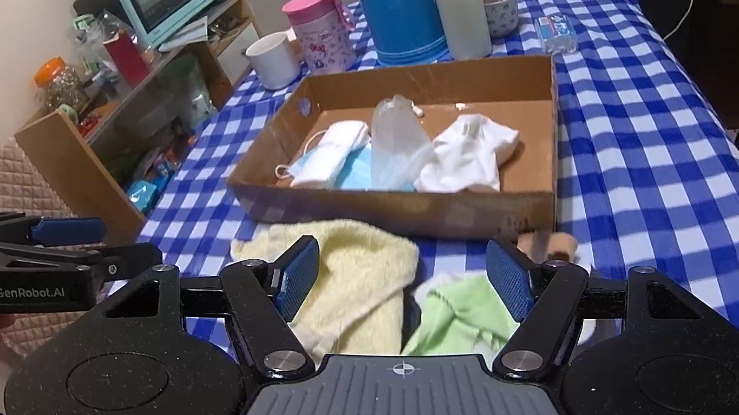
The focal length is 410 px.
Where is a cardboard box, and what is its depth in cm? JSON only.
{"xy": [513, 91], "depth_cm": 47.9}
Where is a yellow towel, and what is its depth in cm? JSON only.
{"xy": [351, 311], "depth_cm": 28.1}
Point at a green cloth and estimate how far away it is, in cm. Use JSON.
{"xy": [465, 318], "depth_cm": 26.3}
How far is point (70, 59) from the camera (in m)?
0.98
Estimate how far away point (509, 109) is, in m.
0.48
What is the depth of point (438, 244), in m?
0.36
